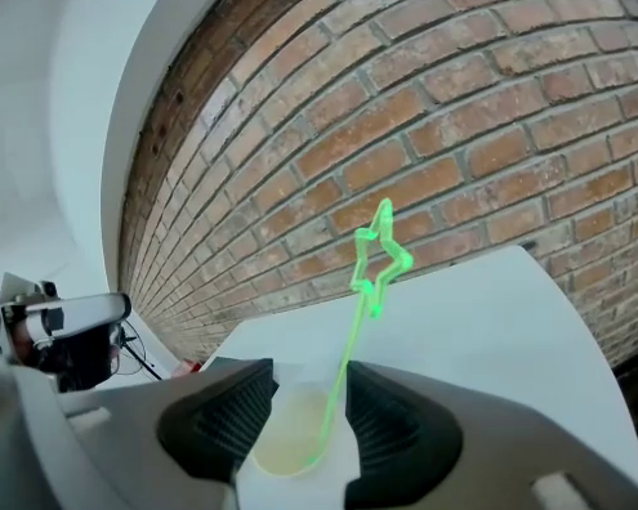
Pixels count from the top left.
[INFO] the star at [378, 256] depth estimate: 366 mm
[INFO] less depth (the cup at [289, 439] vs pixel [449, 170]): the cup at [289, 439]
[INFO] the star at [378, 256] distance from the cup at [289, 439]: 334 mm
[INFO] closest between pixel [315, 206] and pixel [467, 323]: pixel [467, 323]
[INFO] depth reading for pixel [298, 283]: 475 mm
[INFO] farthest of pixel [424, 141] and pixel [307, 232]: pixel [307, 232]
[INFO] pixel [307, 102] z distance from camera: 281 mm
